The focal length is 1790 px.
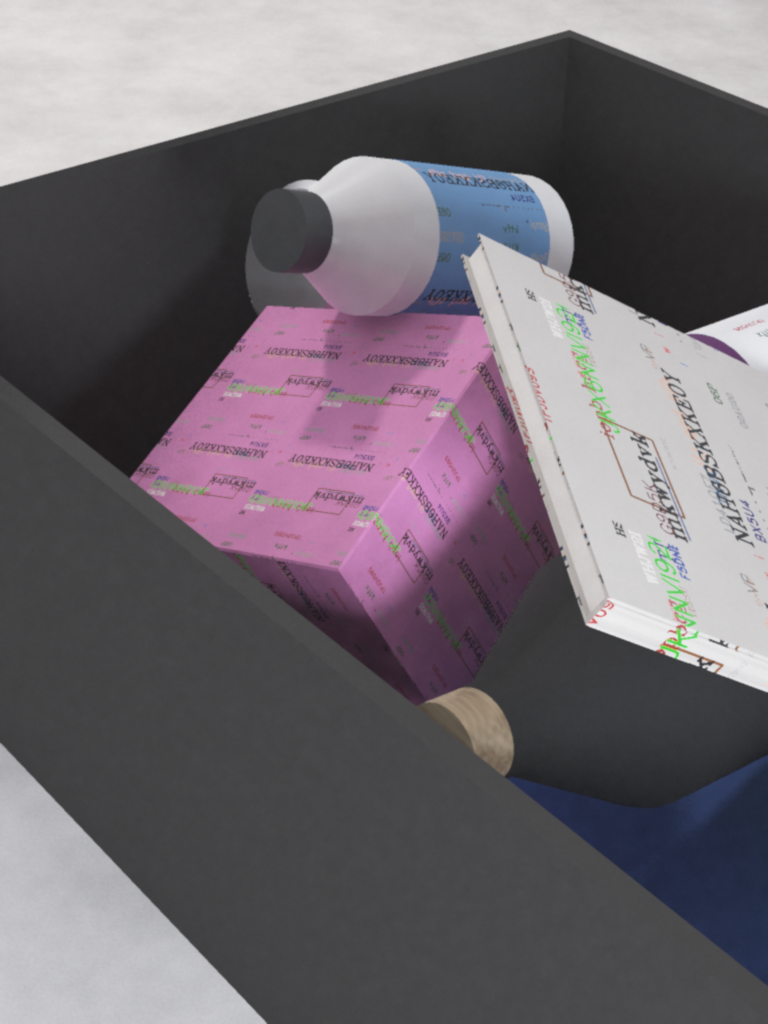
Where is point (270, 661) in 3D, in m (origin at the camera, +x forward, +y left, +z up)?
(0.497, 0.031, -0.041)

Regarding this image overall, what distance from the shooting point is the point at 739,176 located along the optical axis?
82.4cm

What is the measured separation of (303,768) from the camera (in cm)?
50.3

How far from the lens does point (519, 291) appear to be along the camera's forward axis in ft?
1.73

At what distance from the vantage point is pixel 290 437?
0.66 m

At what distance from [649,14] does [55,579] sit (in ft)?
3.22

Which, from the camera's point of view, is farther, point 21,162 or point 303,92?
point 303,92

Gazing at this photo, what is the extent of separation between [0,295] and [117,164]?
0.237 ft

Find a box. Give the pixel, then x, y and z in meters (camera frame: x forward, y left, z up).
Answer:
(366, 485), at (0.618, 0.006, 0.009)

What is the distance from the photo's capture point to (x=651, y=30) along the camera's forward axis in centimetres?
139.4

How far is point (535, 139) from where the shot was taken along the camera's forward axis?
896 mm

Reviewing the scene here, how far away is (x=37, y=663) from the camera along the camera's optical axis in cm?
63.5

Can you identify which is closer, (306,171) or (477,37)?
(306,171)

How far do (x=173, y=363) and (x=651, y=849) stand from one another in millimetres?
313

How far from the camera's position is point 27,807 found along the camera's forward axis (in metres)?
0.67

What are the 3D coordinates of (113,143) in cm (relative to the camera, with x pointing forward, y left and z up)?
(118.4, 17.8, 24.3)

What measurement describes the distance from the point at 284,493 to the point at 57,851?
15.4 centimetres

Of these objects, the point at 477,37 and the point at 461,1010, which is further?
the point at 477,37
